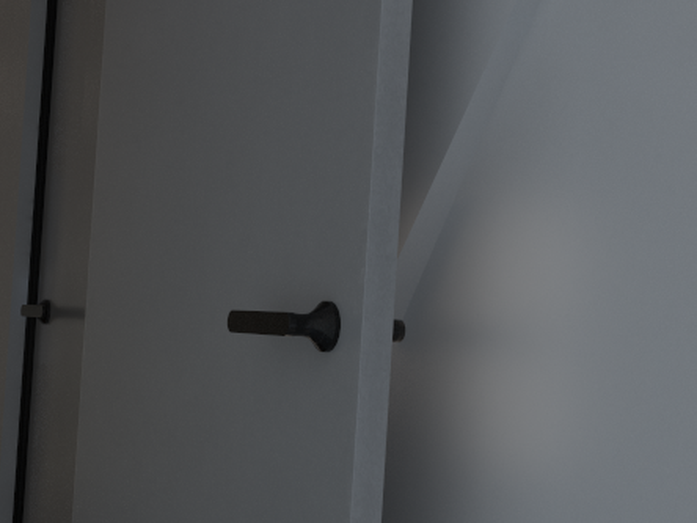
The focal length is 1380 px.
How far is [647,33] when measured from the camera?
1430 mm

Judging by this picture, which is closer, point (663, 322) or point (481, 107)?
point (663, 322)

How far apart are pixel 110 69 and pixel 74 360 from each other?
39.3 inches

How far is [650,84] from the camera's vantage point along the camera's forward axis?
1.42 metres

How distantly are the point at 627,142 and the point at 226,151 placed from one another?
26.0 inches

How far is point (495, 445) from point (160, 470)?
62 cm

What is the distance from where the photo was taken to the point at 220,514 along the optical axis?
1.85m

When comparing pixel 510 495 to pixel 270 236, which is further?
pixel 270 236

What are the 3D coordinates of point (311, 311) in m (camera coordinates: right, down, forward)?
(-0.04, 0.06, 1.62)

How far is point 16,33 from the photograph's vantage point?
3.58 metres

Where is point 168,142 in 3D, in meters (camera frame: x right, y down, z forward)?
(-0.26, -0.18, 2.11)

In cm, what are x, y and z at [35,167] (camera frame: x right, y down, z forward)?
(-75, -23, 348)

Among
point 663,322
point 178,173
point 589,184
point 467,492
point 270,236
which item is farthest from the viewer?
point 178,173

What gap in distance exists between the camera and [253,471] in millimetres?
1771

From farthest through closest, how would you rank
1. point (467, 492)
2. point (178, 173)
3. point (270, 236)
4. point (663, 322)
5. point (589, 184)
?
1. point (178, 173)
2. point (270, 236)
3. point (467, 492)
4. point (589, 184)
5. point (663, 322)

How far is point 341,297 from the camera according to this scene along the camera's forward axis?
160 cm

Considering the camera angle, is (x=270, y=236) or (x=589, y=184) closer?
(x=589, y=184)

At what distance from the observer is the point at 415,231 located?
1.74 m

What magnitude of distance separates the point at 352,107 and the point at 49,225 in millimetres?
1932

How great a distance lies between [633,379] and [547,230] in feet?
0.76

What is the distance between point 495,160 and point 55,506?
1885 mm

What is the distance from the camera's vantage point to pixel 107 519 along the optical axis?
222 cm

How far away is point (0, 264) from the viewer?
3555 millimetres
